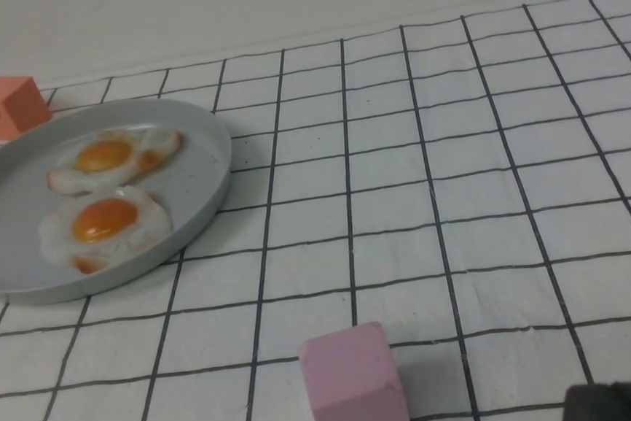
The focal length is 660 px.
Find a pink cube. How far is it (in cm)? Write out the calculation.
Pixel: (346, 358)
Edge pixels: (310, 402), (398, 376)
Size in the image = sqrt((398 - 310)**2 + (402 - 376)**2) = 92 px
True size ~ 3.3 cm
Depth = focal length * true size / size in the image = 660 * 3.3 / 92 = 23.7 cm
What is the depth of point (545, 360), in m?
0.28
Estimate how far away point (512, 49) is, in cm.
46.9
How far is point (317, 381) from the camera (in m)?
0.25
